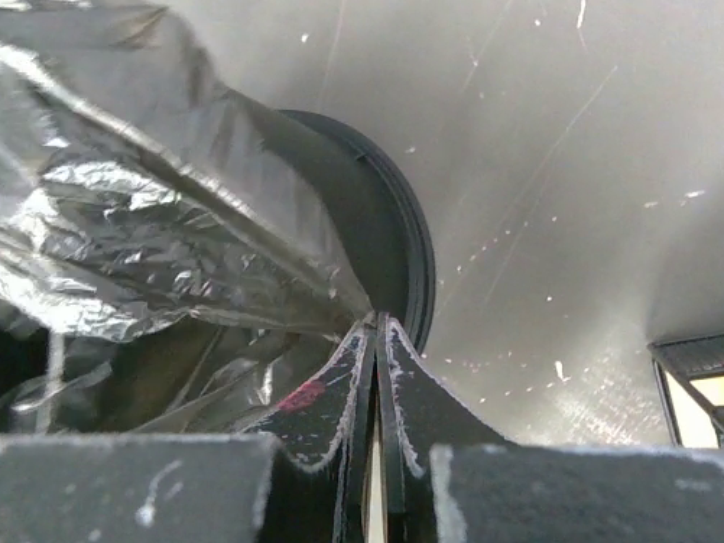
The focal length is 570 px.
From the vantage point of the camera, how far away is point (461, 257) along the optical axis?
34.5 centimetres

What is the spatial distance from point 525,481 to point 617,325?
310 millimetres

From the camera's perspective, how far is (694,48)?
0.294m

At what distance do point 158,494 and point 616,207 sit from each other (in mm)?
322

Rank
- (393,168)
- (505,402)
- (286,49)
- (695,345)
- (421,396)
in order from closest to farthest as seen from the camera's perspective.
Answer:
(421,396)
(695,345)
(505,402)
(393,168)
(286,49)

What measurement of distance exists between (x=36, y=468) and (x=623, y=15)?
35.7cm

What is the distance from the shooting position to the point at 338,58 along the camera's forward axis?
0.376 m

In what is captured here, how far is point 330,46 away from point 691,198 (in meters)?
0.244

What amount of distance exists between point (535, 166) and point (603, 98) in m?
0.053

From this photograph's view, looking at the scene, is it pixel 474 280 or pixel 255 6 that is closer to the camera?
pixel 474 280

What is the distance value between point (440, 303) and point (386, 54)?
16.5cm

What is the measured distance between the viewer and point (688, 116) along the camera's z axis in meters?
0.295

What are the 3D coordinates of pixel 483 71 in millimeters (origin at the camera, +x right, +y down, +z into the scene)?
(74, -122, 339)

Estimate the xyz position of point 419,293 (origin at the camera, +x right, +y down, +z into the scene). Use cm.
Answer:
(3.6, 1.4, 34.9)

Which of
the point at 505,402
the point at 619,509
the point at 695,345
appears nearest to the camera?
the point at 619,509

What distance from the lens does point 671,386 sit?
0.293m

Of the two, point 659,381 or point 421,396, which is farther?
point 659,381

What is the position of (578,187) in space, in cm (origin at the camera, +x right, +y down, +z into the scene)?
(12.5, -4.9, 31.8)

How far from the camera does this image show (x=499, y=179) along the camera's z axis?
336 millimetres

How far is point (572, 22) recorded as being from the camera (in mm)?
318

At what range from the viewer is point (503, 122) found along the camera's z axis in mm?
334

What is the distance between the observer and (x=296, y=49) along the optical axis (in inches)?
15.30

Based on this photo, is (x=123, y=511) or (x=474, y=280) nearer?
(x=123, y=511)
